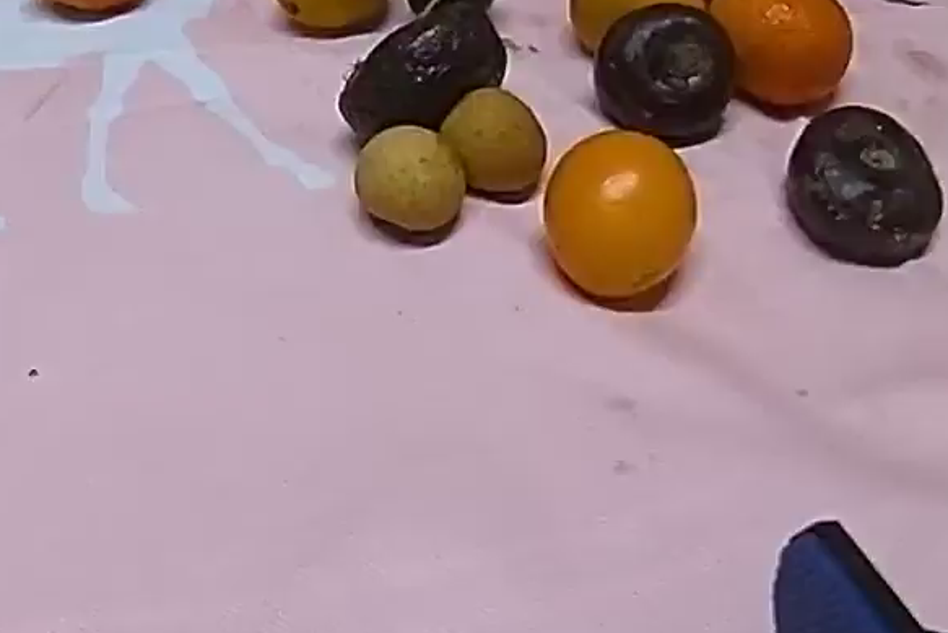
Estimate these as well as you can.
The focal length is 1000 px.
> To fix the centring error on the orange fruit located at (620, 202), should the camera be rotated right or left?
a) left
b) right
b
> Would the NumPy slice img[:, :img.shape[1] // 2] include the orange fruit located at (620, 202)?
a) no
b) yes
a
